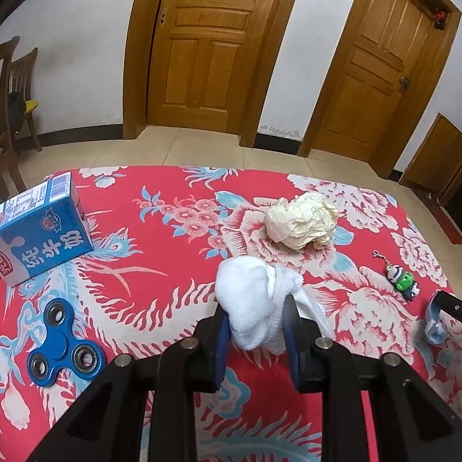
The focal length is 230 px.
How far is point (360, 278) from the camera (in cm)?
21.3
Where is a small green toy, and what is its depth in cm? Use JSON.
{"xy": [404, 282], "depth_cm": 20.5}
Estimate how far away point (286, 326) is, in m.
0.095
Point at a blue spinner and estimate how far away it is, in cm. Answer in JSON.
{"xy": [82, 356], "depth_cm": 10.1}
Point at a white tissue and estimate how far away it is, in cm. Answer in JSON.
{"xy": [302, 221], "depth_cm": 18.8}
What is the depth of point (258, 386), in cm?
12.9
